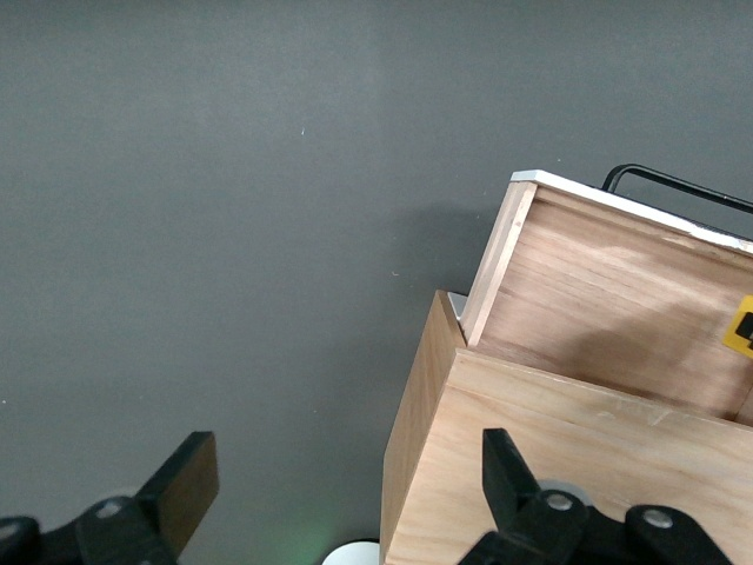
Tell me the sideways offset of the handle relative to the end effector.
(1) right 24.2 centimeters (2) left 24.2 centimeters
1
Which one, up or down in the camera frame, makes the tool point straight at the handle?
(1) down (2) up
2
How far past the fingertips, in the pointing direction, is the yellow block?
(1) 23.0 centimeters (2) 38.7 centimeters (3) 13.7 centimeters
1
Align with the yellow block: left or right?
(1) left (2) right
2
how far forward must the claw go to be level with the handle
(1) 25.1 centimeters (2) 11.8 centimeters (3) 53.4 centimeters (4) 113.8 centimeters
1
